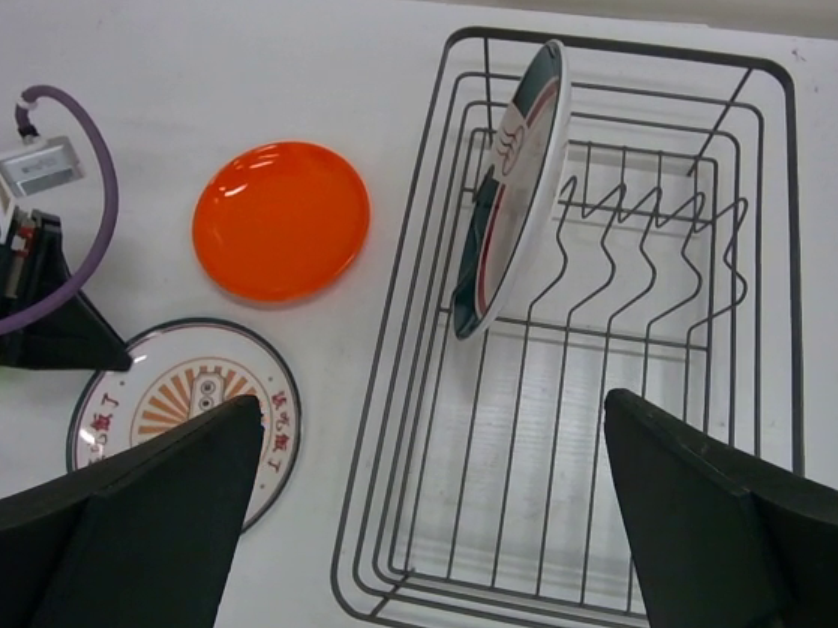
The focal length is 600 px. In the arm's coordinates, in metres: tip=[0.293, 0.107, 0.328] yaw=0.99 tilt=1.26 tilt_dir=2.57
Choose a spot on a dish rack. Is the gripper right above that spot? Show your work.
Dish rack: at (481, 537)
Where the gripper would land: (463, 511)
Offset right in the picture: about 0.013 m
Offset up in the picture: about -0.018 m
Picture right, in the arm's axes = (cos(yaw), sin(yaw)) = (cos(0.99), sin(0.99)) = (0.549, 0.836)
Picture up, in the arm's axes = (-sin(yaw), cos(yaw)) = (-0.836, 0.549)
Move = offset right * picture right + offset up * picture up = 0.013 * (0.549, 0.836) + (-0.018) * (-0.836, 0.549) = (0.022, 0.001) m
Goal = tip + move = (0.293, 0.107) + (0.022, 0.001) = (0.315, 0.108) m
Distance to move = sqrt(0.022^2 + 0.001^2) = 0.022 m
Lined up (within 0.02 m)? 0.022 >= 0.02, so no
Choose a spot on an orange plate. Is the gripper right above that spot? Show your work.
Orange plate: at (281, 219)
Where the gripper would land: (463, 511)
Offset right in the picture: about -0.152 m
Offset up in the picture: about 0.240 m
Picture right, in the arm's axes = (cos(yaw), sin(yaw)) = (cos(0.99), sin(0.99)) = (0.549, 0.836)
Picture up, in the arm's axes = (-sin(yaw), cos(yaw)) = (-0.836, 0.549)
Move = offset right * picture right + offset up * picture up = -0.152 * (0.549, 0.836) + 0.240 * (-0.836, 0.549) = (-0.284, 0.005) m
Goal = tip + move = (0.293, 0.107) + (-0.284, 0.005) = (0.009, 0.112) m
Distance to move = sqrt((-0.284)^2 + 0.005^2) = 0.284 m
Lined up (within 0.02 m)? 0.284 >= 0.02, so no
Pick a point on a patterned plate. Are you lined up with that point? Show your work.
Patterned plate: at (195, 364)
Where the gripper would land: (463, 511)
Offset right in the picture: about -0.212 m
Offset up in the picture: about 0.114 m
Picture right, in the arm's axes = (cos(yaw), sin(yaw)) = (cos(0.99), sin(0.99)) = (0.549, 0.836)
Picture up, in the arm's axes = (-sin(yaw), cos(yaw)) = (-0.836, 0.549)
Move = offset right * picture right + offset up * picture up = -0.212 * (0.549, 0.836) + 0.114 * (-0.836, 0.549) = (-0.212, -0.115) m
Goal = tip + move = (0.293, 0.107) + (-0.212, -0.115) = (0.081, -0.008) m
Distance to move = sqrt((-0.212)^2 + (-0.115)^2) = 0.241 m
Lined up (within 0.02 m)? 0.241 >= 0.02, so no
